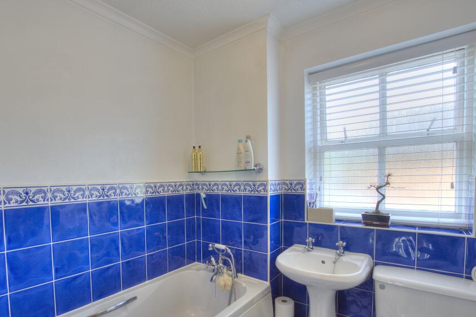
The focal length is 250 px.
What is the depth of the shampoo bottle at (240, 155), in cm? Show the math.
Edges: (240, 138), (240, 169)
Real size: about 21.9 cm
Size in pixels = 169 - 138 = 31 px
Distance from the camera = focal length * real size / size in pixels = 250 * 21.9 / 31 = 176.6 cm
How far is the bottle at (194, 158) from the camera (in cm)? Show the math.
Edges: (194, 145), (194, 171)
Real size: about 20.9 cm
Size in pixels = 171 - 145 = 26 px
Distance from the camera = focal length * real size / size in pixels = 250 * 20.9 / 26 = 201.0 cm
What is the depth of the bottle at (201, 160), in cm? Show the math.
Edges: (199, 145), (201, 171)
Real size: about 21.2 cm
Size in pixels = sqrt((201 - 199)^2 + (171 - 145)^2) = 26 px
Distance from the camera = focal length * real size / size in pixels = 250 * 21.2 / 26 = 203.8 cm
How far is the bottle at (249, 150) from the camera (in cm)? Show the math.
Edges: (248, 135), (249, 169)
Real size: about 23.5 cm
Size in pixels = sqrt((249 - 248)^2 + (169 - 135)^2) = 34 px
Distance from the camera = focal length * real size / size in pixels = 250 * 23.5 / 34 = 172.8 cm
